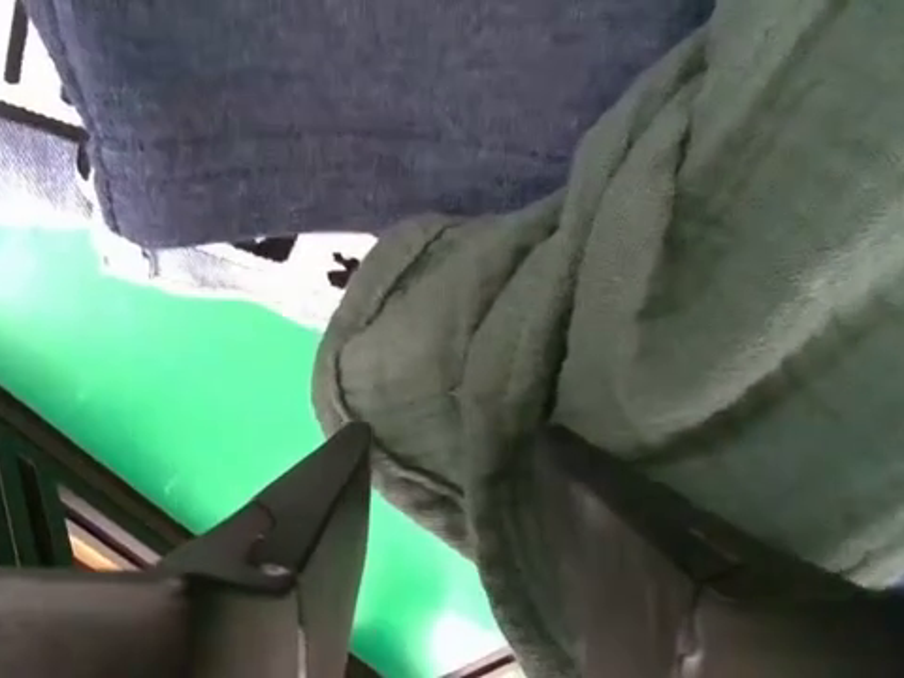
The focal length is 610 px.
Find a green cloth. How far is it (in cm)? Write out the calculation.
Location: (709, 311)
Endpoints: (591, 132), (900, 571)
Size in pixels = sqrt((900 - 591)^2 + (571 - 132)^2) = 537 px
True size: about 8.1 cm
Depth = focal length * true size / size in pixels = 610 * 8.1 / 537 = 9.2 cm
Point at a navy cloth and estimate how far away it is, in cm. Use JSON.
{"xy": [294, 115], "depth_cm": 11.1}
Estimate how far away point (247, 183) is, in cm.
11.3
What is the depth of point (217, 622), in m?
0.040
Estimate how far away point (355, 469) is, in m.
0.085
